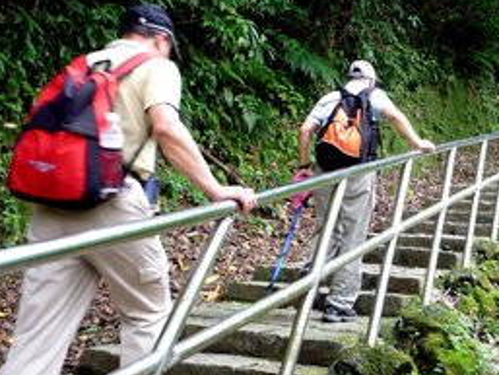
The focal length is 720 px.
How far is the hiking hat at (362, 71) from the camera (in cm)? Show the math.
Edge pixels: (347, 74), (376, 74)
Real size ≈ 16.8 cm
Apparent size = 376 - 347 = 29 px
Distance = focal length * real size / apparent size = 720 * 16.8 / 29 = 417.1 cm
